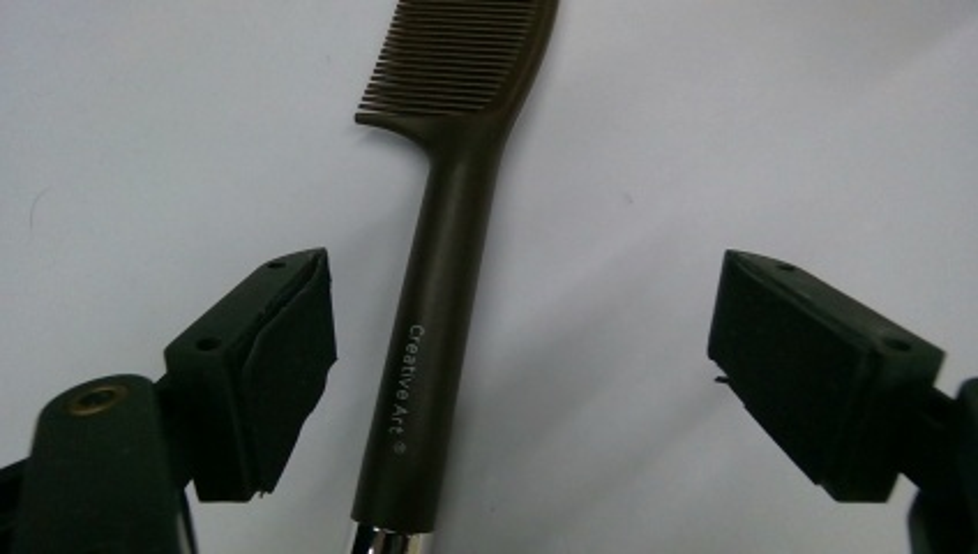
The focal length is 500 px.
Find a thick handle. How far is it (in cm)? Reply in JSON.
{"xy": [402, 469], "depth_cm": 11.3}
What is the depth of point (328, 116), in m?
0.155
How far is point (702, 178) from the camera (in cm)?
14.6
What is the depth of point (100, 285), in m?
0.142
